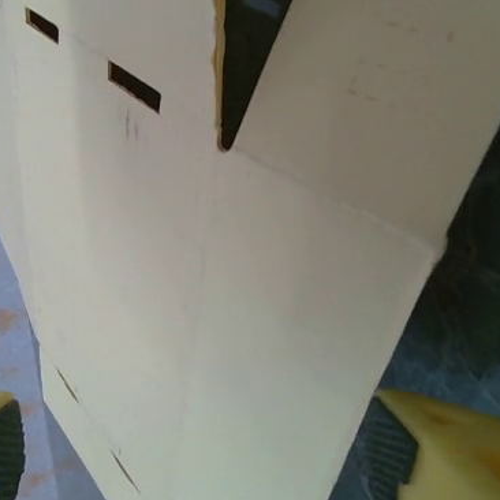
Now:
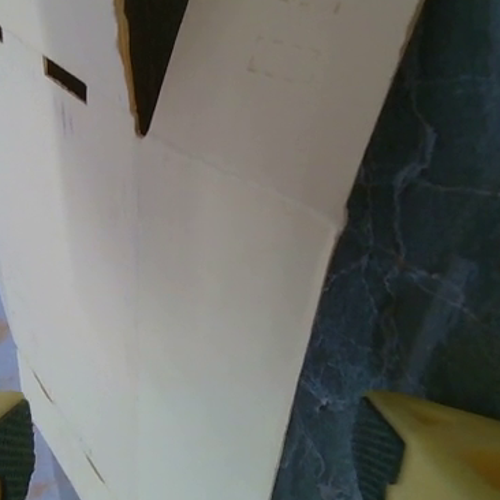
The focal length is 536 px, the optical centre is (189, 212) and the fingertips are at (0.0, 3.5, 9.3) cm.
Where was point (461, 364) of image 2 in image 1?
out of view
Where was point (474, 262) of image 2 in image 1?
out of view
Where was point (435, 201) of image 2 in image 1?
out of view
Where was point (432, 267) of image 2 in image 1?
out of view
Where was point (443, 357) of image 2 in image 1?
out of view
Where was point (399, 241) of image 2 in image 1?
[471, 243]
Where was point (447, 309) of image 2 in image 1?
out of view
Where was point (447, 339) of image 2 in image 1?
out of view
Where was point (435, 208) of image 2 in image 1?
out of view
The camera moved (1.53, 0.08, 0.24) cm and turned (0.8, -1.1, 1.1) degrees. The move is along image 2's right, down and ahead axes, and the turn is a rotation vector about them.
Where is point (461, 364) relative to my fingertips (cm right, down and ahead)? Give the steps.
In image 1: out of view, so can't triangulate
Estimated depth ≈ 8.3 cm
Right of the camera = (x − centre x) × depth ÷ focal length = (461 − 189) × 8.3 ÷ 536 = 4.2 cm
Down from the camera = (y − centre y) × depth ÷ focal length = (364 − 212) × 8.3 ÷ 536 = 2.4 cm
Offset = (right, down, depth) − fingertips = (4.2, 2.4, 8.3) − (0.0, 3.5, 9.3) = (4.2, -1.1, -1.0) cm
Between the fingers? maybe
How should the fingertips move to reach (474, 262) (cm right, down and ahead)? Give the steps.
In image 1: out of view, so can't triangulate
Estimated depth ≈ 7.6 cm
Right of the camera = (x − centre x) × depth ÷ focal length = (474 − 189) × 7.6 ÷ 536 = 4.0 cm
Down from the camera = (y − centre y) × depth ÷ focal length = (262 − 212) × 7.6 ÷ 536 = 0.7 cm
Offset = (right, down, depth) − fingertips = (4.0, 0.7, 7.6) − (0.0, 3.5, 9.3) = (4.0, -2.8, -1.7) cm
Between the fingers? no
